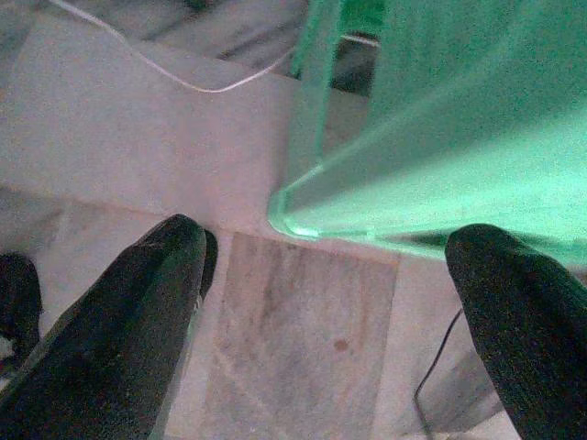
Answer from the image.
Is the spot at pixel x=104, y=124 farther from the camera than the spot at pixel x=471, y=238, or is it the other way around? spot at pixel x=104, y=124
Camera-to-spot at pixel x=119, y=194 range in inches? 25.0
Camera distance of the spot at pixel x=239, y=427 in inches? 25.7
